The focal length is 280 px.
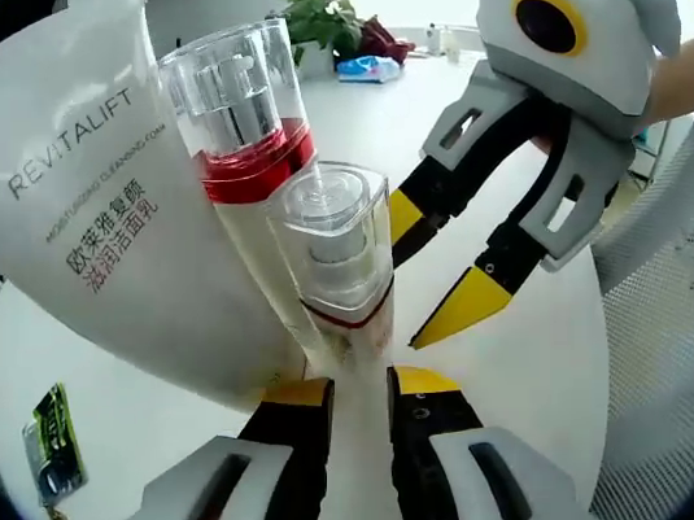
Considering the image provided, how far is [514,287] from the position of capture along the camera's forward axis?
90 millimetres

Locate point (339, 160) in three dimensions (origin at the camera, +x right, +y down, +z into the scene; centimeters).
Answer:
(-1.0, -12.2, 32.2)

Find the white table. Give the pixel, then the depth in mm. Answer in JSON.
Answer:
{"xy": [549, 372], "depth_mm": 128}

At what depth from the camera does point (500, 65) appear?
0.086m

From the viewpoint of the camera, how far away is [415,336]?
116mm

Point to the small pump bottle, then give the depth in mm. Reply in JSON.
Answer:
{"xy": [332, 256], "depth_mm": 69}

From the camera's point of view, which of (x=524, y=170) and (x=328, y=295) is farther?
(x=524, y=170)

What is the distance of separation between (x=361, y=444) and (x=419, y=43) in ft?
7.359

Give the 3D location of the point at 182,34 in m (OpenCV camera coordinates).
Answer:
(-1.762, -2.335, 1.753)

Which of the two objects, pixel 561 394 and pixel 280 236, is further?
pixel 561 394

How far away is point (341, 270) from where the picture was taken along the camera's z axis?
7.2 cm

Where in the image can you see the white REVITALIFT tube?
[83,178]

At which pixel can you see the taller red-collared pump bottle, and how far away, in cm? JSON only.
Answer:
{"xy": [243, 100], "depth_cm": 6.0}

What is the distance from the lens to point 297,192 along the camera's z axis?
0.242 feet

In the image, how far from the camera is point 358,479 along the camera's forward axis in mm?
111

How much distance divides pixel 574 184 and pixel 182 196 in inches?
5.16

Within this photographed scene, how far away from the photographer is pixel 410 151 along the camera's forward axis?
318mm

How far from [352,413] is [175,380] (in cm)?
10.6

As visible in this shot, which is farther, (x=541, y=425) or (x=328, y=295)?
(x=541, y=425)

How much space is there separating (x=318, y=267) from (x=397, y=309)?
4.65 inches

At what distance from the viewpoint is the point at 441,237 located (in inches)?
8.48
